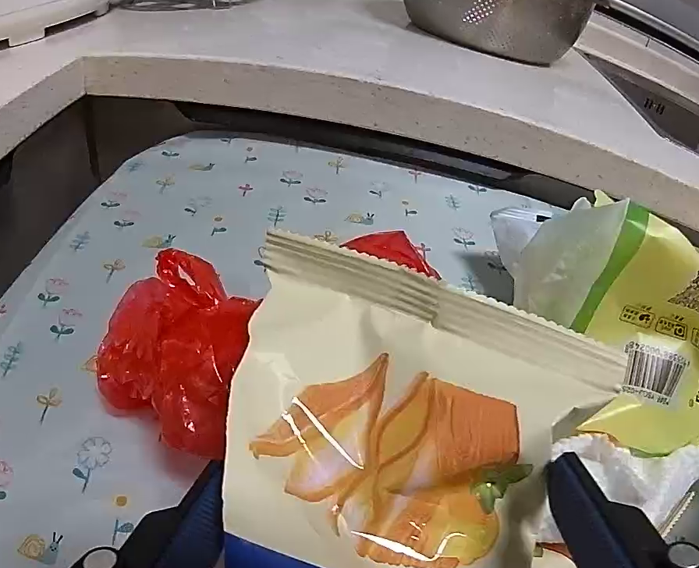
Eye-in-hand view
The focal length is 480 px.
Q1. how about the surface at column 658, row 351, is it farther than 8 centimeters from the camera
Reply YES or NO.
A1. YES.

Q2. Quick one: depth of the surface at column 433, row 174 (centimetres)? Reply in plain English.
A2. The surface at column 433, row 174 sits 39.1 centimeters from the camera.

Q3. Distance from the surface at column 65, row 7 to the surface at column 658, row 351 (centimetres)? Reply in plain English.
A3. The segment joining the surface at column 658, row 351 and the surface at column 65, row 7 has a length of 57.1 centimeters.

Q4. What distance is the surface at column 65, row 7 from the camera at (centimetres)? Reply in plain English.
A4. From the look of it, the surface at column 65, row 7 is 37.8 centimeters from the camera.

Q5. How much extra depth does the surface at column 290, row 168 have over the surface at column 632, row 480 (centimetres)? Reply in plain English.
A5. From the camera, the surface at column 290, row 168 is more distant than the surface at column 632, row 480 by 23.5 centimeters.

